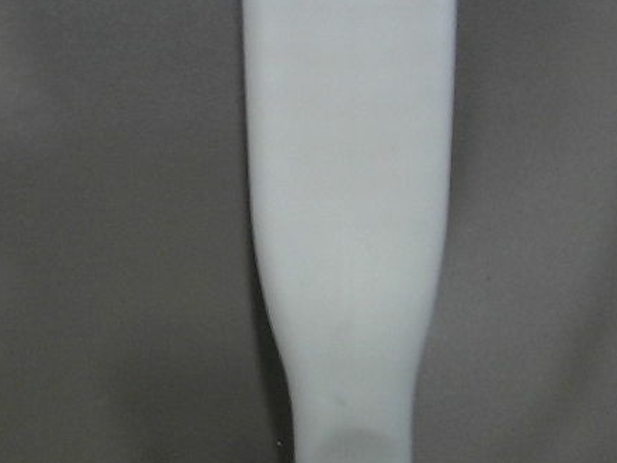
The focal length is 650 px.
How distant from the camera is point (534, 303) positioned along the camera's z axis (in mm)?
209

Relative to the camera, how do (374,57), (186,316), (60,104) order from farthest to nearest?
1. (186,316)
2. (60,104)
3. (374,57)

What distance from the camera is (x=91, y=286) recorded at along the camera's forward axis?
0.195m

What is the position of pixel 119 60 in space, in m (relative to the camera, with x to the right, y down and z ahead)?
(-0.052, -0.047, 0.176)

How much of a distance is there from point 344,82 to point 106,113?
8.3 cm

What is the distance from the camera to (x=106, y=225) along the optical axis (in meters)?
0.190

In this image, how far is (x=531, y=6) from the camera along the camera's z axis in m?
0.181

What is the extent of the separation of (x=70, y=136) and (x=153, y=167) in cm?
2.5

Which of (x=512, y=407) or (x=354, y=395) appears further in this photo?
(x=512, y=407)

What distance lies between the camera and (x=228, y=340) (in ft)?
0.669

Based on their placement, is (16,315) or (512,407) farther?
(512,407)

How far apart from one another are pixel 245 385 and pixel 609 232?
12.2 cm

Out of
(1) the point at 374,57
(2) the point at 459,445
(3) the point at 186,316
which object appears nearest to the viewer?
(1) the point at 374,57

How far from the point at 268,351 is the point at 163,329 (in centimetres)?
3.3

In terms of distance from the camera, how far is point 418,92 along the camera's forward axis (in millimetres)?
131

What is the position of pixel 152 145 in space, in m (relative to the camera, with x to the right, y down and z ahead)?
(-0.044, -0.025, 0.184)

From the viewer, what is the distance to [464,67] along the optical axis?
0.185m

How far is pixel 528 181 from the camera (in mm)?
197

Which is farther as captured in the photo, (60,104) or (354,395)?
(60,104)

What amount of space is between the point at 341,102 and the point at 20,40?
0.099 metres

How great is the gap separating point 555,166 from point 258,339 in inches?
4.08

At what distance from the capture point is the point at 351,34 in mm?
126

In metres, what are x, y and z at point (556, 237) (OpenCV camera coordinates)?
(0.076, 0.002, 0.203)
